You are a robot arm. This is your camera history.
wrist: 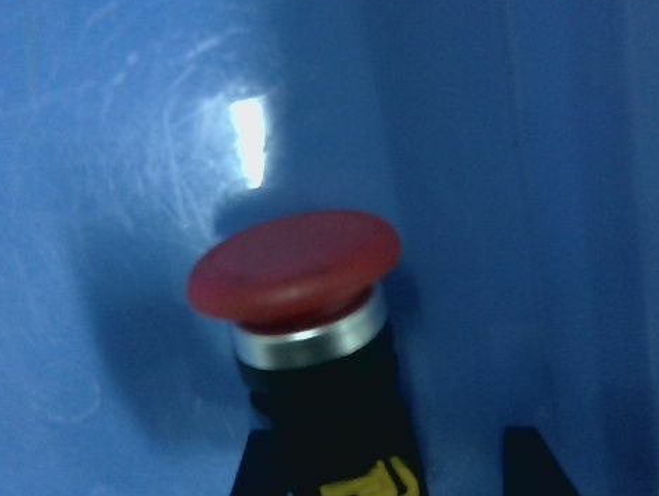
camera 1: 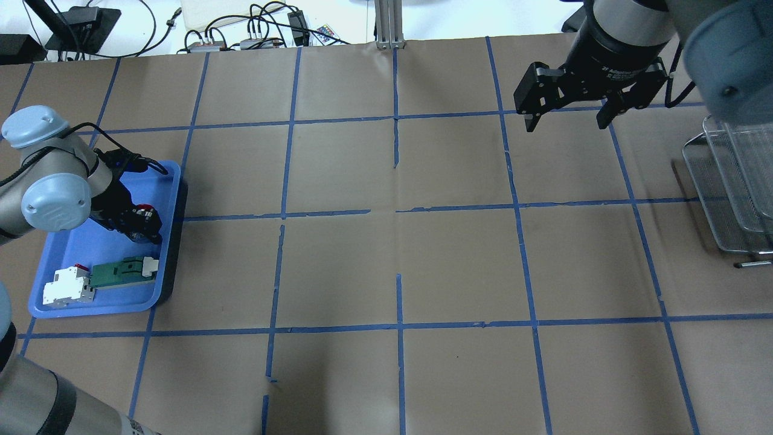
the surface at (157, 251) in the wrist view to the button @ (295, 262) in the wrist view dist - 4 centimeters
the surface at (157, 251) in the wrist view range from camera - 15 centimeters
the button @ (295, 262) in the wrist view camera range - 13 centimeters
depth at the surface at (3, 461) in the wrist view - 18 centimeters
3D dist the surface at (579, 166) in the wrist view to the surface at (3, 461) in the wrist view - 16 centimeters
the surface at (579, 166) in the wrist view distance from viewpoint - 14 centimeters
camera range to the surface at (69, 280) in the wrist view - 16 centimeters
